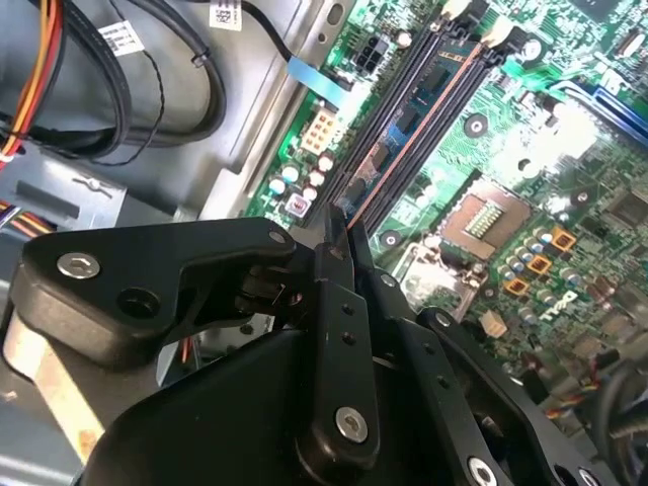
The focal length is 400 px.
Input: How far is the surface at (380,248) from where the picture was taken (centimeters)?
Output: About 23.4 cm.
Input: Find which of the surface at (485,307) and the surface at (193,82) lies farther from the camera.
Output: The surface at (485,307).
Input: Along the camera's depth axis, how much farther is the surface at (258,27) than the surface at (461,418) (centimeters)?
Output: About 11.6 cm.
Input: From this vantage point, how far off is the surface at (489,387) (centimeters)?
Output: About 9.6 cm.
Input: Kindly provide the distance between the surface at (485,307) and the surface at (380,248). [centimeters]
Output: About 8.2 cm.
